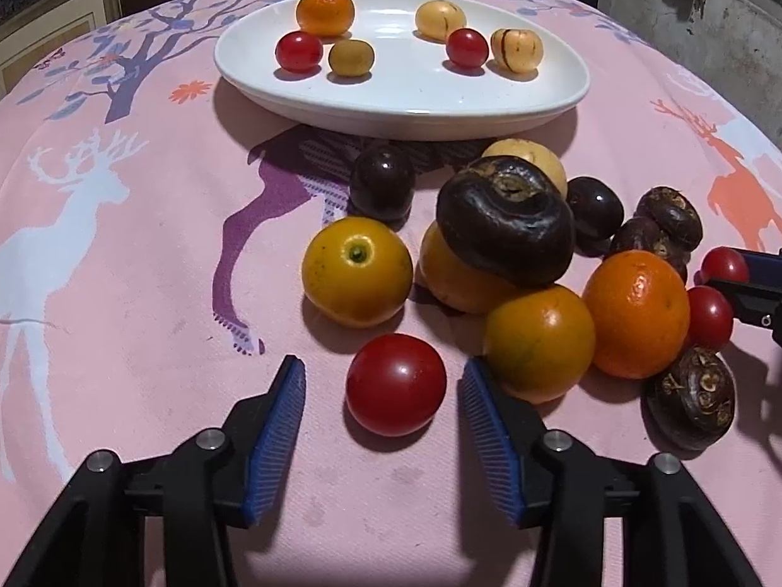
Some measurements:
How far away does the white plate sit from the point where this was shot?
Options: 11.6 cm | 22.2 cm
22.2 cm
Let's figure out how wide the red tomato near [396, 380] is.
Options: 2.8 cm | 11.2 cm | 5.6 cm
2.8 cm
Of the pink deer-print cloth and the red tomato near [396, 380], which sits deeper in the scene?
Options: the pink deer-print cloth | the red tomato
the pink deer-print cloth
